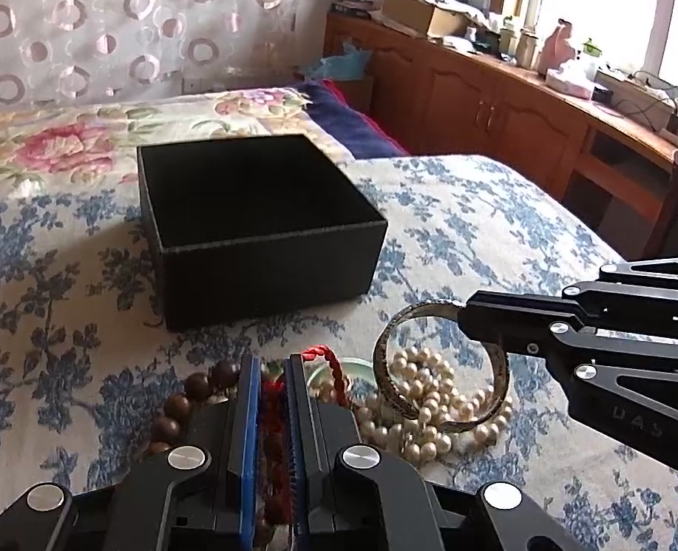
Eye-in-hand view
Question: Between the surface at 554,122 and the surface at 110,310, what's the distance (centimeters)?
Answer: About 142.7 cm, straight-line.

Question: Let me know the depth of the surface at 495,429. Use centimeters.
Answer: 22.2 cm or so.

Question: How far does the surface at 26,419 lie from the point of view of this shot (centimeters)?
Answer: It's roughly 17.5 cm from the lens.

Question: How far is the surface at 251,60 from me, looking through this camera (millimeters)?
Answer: Around 2041 mm.

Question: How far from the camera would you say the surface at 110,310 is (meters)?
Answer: 0.243 m.

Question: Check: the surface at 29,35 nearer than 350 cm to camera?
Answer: Yes

